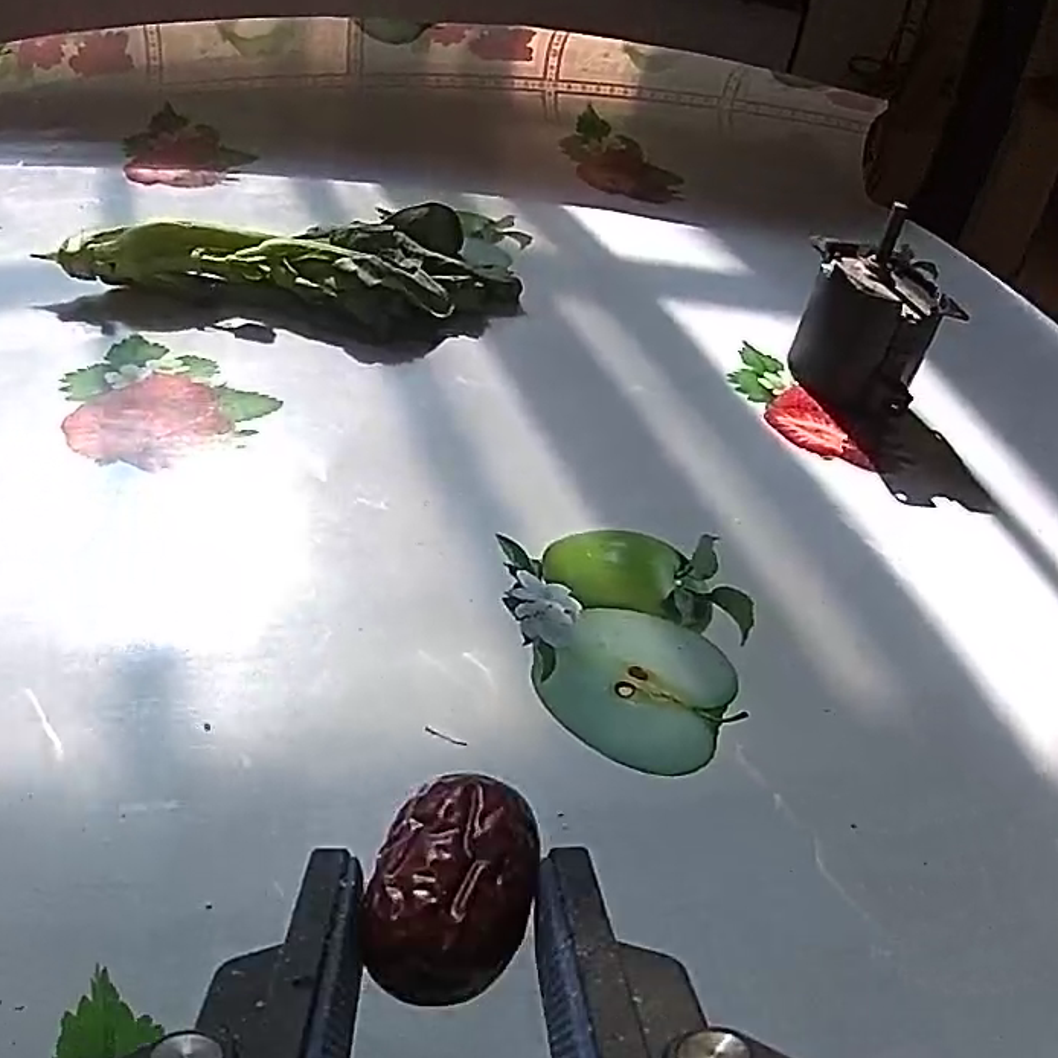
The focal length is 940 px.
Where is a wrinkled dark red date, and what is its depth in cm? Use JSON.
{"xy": [450, 889], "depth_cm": 11.3}
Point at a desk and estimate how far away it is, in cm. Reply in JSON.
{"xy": [148, 609], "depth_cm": 23.9}
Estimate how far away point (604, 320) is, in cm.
38.9
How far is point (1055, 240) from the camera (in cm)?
102.6
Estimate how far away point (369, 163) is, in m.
0.490
